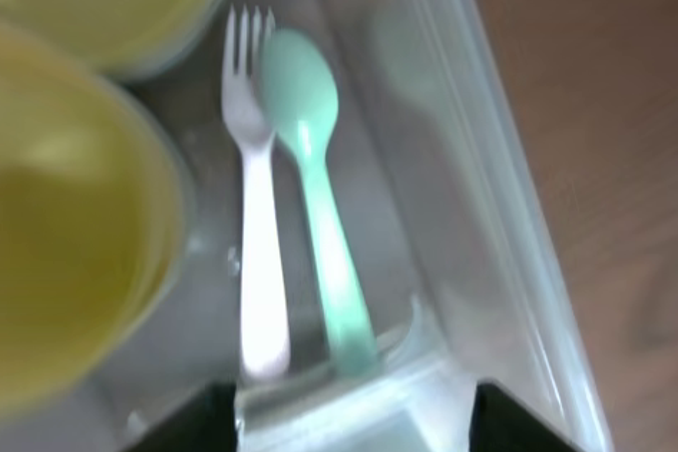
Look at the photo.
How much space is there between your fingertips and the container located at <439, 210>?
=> 15.2 centimetres
